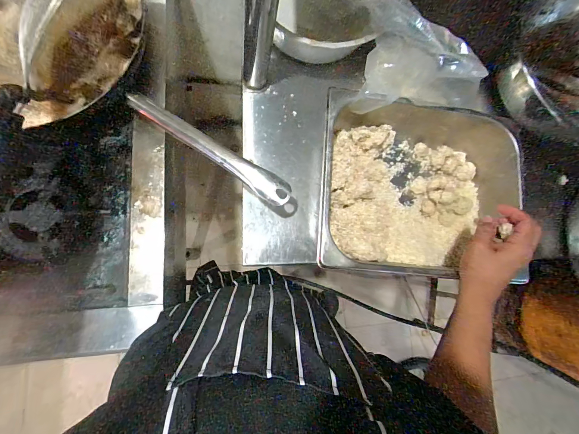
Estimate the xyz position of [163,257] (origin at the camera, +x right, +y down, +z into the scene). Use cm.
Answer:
(-20.2, 6.5, 47.7)

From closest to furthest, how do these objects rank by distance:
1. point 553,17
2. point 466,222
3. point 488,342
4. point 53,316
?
point 488,342, point 53,316, point 466,222, point 553,17

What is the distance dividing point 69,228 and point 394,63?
550 mm

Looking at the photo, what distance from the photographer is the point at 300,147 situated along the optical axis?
513mm

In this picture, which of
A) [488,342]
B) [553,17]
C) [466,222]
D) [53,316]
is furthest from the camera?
[553,17]

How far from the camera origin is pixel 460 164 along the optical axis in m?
0.53

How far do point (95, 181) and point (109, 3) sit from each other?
0.28m

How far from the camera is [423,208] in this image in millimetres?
530

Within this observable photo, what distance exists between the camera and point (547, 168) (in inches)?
25.18

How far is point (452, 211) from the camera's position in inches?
20.57

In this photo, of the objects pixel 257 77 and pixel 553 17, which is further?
pixel 553 17

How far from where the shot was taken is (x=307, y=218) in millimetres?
500

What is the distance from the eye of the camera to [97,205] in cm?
46.8

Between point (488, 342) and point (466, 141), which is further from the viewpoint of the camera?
point (466, 141)

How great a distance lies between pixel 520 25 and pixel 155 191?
0.81m

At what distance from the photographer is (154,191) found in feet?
1.59

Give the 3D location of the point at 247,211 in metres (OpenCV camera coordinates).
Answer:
(-0.068, -0.009, 0.485)

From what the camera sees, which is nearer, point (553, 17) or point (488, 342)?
point (488, 342)

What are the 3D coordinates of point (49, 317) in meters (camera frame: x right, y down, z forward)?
(-0.353, 0.148, 0.438)

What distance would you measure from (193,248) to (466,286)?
39.7 cm

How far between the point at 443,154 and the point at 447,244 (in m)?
0.16

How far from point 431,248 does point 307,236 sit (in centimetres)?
20.6

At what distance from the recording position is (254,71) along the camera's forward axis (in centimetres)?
49.0
